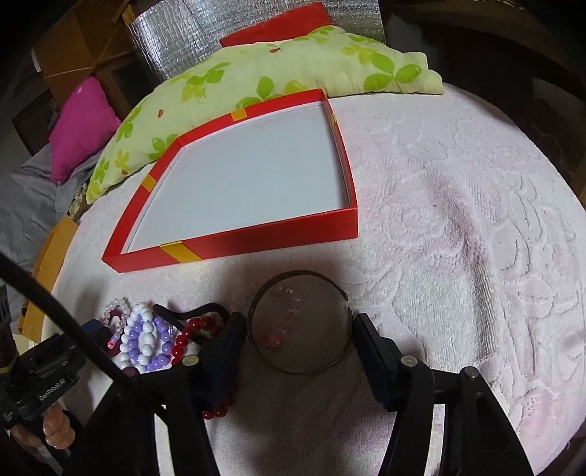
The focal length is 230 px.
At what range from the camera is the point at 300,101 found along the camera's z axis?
0.284m

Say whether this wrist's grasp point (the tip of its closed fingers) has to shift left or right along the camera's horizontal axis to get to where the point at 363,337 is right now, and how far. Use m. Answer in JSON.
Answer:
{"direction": "right", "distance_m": 0.029}

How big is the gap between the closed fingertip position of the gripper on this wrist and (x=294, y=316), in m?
0.003

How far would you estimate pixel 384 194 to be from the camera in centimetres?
17.3

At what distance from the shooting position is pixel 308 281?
0.139 metres

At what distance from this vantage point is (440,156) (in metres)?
0.183

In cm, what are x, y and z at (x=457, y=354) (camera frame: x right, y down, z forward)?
(9.2, 5.5, 9.6)

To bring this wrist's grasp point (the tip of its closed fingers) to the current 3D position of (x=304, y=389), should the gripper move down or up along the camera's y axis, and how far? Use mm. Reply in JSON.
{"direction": "down", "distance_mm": 37}

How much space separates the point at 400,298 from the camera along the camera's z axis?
0.407 ft

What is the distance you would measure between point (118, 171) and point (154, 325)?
46.2cm

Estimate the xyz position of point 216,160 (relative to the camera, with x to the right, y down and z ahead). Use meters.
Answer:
(-0.104, -0.126, 0.259)

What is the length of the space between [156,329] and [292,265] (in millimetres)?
125

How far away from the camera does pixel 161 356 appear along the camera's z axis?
0.133 metres

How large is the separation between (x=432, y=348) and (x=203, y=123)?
0.442 meters

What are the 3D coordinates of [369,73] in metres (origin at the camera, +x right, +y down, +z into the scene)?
(0.119, -0.302, 0.261)

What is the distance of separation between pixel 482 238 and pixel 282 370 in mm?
168

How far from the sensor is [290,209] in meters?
0.178

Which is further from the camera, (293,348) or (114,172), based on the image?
(114,172)

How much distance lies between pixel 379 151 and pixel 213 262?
0.639 ft

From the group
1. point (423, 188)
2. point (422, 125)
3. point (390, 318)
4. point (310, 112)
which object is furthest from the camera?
point (310, 112)

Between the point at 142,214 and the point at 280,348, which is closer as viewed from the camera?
the point at 280,348

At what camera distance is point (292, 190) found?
0.189 meters

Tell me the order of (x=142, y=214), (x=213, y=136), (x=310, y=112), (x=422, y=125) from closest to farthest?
(x=422, y=125) → (x=142, y=214) → (x=310, y=112) → (x=213, y=136)

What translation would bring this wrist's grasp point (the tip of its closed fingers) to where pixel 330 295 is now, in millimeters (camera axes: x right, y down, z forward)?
(19, -14, 4)

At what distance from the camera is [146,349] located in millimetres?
132

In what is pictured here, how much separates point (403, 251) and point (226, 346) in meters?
0.122

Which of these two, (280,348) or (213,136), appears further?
(213,136)
